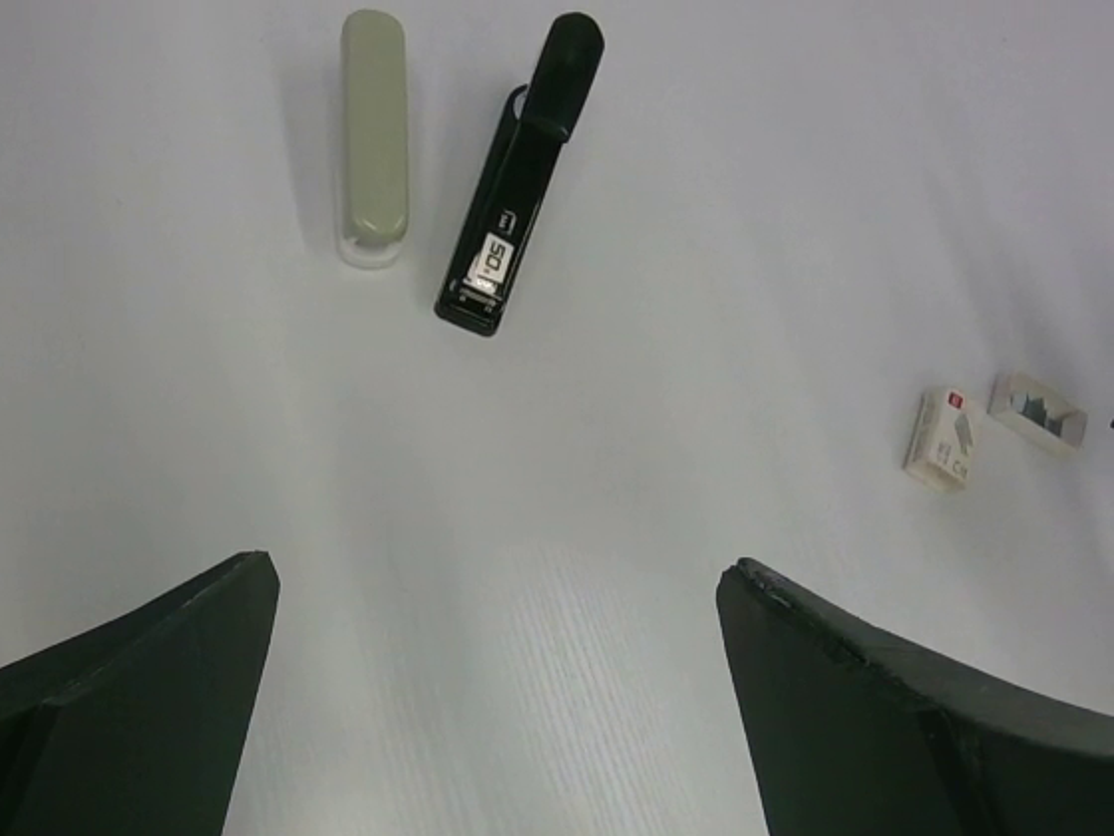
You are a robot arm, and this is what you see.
Before the grasp: does the small white staple box at 947,426 fit within a 7cm grip aperture? Yes
How long would the small white staple box at 947,426 be if I held it up to a ruler? 5.8cm
